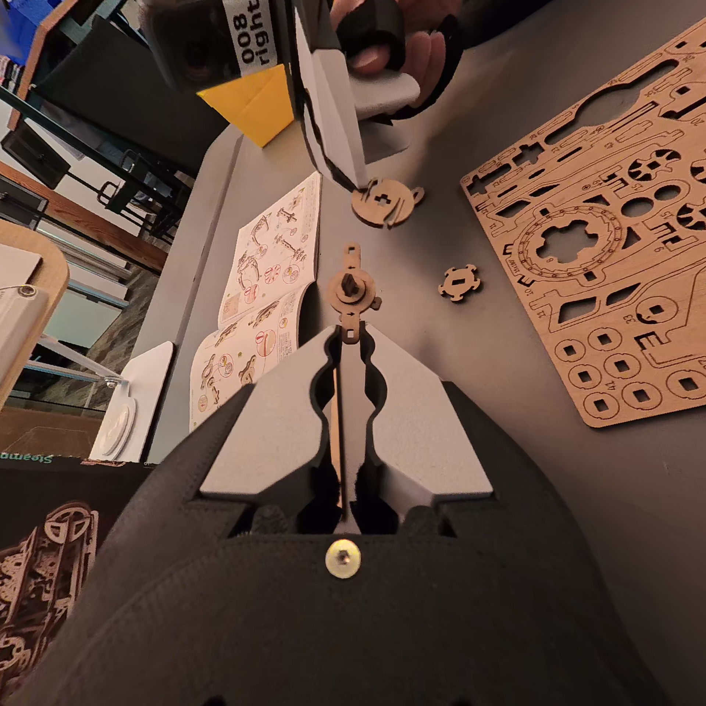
Is pixel x=145, y=191 nearer the camera than pixel x=38, y=190, or is it the reverse? Answer in JSON.
Answer: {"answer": "pixel x=145, y=191"}
Of pixel x=557, y=371 and pixel x=141, y=182, which sits deeper in the scene? Answer in JSON.
Answer: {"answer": "pixel x=141, y=182"}
What's the z-distance of pixel x=345, y=80 from the camera? In centimeters, please. Answer in JSON.
Answer: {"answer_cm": 14}
camera to pixel x=292, y=305 longer than camera to pixel x=79, y=281? Answer in JSON.
Answer: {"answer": false}
